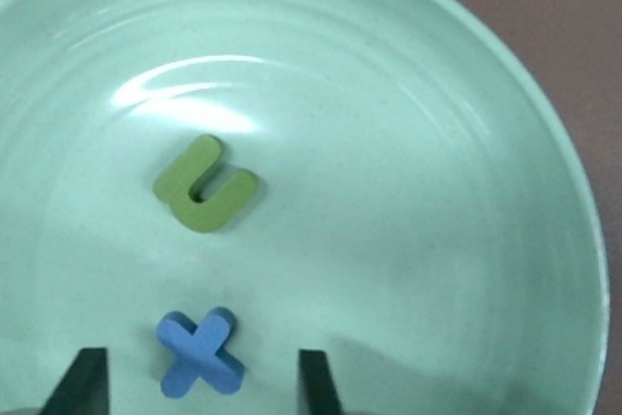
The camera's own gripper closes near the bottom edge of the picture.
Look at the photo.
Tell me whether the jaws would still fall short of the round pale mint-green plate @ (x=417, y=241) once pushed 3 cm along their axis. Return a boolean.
false

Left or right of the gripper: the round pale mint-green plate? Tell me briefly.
For the round pale mint-green plate, it's right.

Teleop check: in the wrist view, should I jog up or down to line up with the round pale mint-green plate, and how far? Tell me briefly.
Should be 4.2 cm up.

